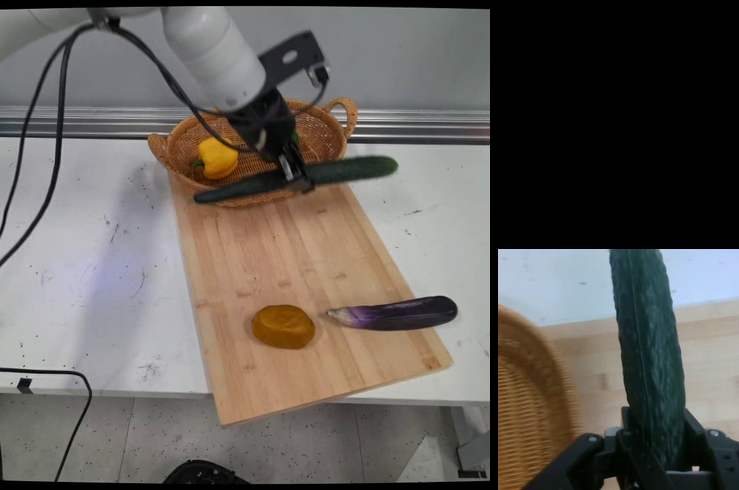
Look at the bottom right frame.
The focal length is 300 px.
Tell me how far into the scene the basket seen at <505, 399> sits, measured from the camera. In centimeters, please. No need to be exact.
~34 centimetres
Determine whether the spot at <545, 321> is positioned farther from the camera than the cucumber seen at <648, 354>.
Yes
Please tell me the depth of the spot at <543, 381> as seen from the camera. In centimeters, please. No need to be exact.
~33 centimetres
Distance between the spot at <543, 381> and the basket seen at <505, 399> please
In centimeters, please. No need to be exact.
~5 centimetres
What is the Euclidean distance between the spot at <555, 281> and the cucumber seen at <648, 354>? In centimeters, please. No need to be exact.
~30 centimetres
